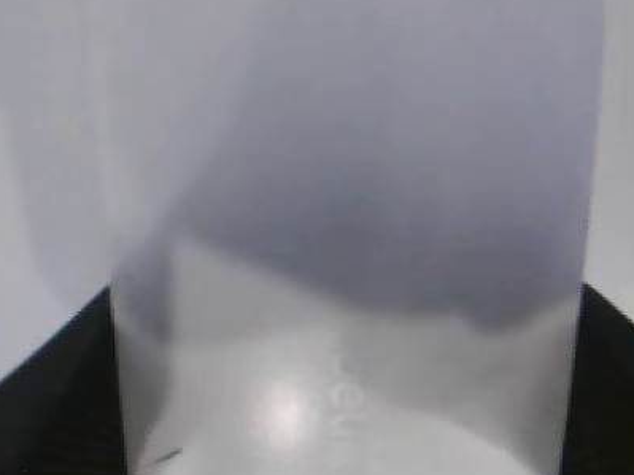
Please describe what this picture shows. The picture is a blurry close-up of a pale whitish-grey surface with a shadow across it, a bright reflection and faint raised lettering near the bottom, and dark gripper fingers at the lower left and right corners.
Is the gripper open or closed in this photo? Open, with its fingers apart
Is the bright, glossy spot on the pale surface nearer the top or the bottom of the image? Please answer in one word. Bottom
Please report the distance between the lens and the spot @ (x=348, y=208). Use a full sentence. The depth of the spot @ (x=348, y=208) is 9.6cm.
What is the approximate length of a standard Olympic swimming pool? A standard Olympic swimming pool is 50 metres long.
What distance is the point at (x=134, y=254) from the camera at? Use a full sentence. The estimated depth of the point at (x=134, y=254) from the camera is 9.9cm.
